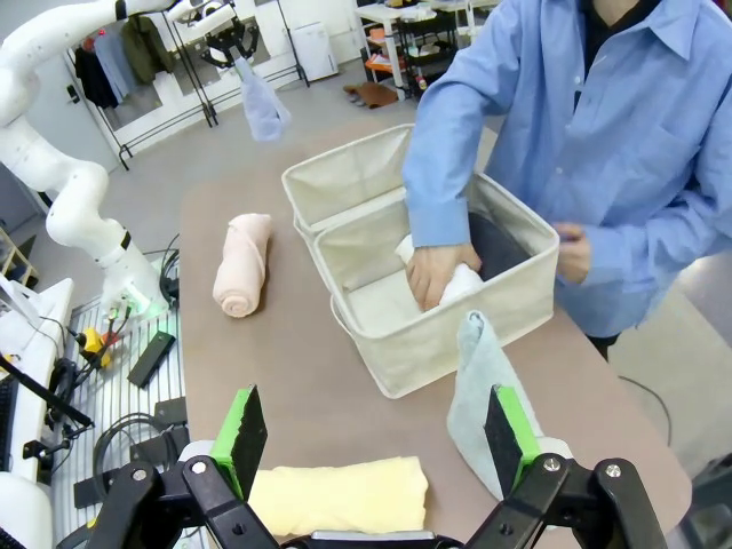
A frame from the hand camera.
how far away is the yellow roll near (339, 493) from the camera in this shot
40.9 cm
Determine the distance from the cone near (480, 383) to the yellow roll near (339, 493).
19.4 cm
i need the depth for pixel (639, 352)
137.5 cm
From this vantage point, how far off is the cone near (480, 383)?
37.1 cm
